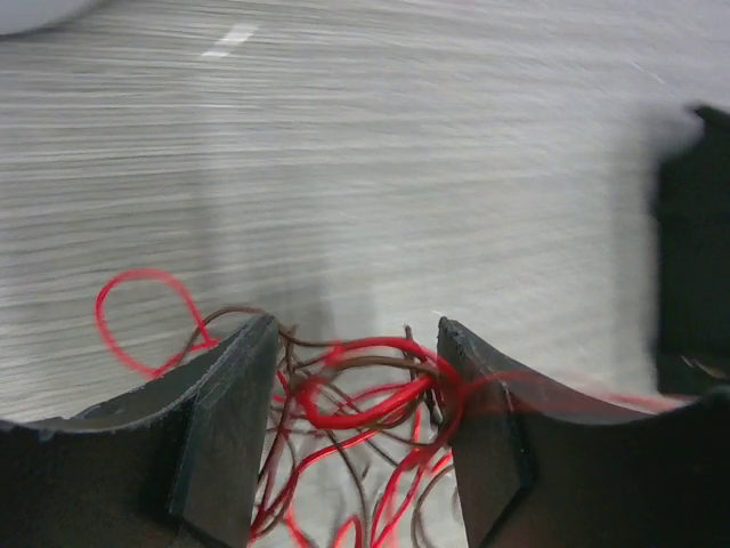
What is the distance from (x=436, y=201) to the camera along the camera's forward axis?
0.215m

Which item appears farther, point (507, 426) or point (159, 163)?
point (159, 163)

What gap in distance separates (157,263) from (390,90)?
0.415 ft

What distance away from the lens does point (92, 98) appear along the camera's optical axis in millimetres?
160

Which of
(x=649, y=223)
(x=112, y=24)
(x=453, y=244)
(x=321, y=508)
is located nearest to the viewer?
(x=112, y=24)

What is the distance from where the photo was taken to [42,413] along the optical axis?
0.153 meters

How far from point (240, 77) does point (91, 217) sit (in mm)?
79

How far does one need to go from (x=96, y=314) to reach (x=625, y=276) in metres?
0.272

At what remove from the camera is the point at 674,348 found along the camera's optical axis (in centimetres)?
25.9

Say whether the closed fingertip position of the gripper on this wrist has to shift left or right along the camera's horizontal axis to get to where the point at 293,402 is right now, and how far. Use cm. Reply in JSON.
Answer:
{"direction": "left", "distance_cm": 2.7}

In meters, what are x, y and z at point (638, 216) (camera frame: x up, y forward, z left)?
(0.036, 0.268, -0.164)

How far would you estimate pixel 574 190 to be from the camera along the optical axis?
0.249 metres

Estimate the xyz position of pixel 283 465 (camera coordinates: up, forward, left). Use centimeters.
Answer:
(-7.8, 18.5, 3.4)

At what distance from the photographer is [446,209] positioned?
0.217m

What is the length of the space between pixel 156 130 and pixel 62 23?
0.151 ft

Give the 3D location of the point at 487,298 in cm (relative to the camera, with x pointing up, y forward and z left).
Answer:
(-1.1, 22.5, -6.1)

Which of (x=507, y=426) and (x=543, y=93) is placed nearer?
(x=507, y=426)

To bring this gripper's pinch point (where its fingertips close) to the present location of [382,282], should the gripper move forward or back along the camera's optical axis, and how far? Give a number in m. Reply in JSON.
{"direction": "forward", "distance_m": 0.054}

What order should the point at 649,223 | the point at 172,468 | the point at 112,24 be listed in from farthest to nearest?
the point at 649,223
the point at 112,24
the point at 172,468

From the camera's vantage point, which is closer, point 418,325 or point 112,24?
point 112,24

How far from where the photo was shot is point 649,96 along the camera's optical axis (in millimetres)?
274

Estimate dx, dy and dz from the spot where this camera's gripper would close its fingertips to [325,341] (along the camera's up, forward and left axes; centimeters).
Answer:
(-1.0, 4.3, 1.4)

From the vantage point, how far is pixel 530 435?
7.1cm

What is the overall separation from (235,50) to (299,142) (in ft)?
0.143

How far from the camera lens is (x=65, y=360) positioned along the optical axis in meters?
0.156

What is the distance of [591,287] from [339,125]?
0.549 ft

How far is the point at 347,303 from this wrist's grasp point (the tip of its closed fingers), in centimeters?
4.8
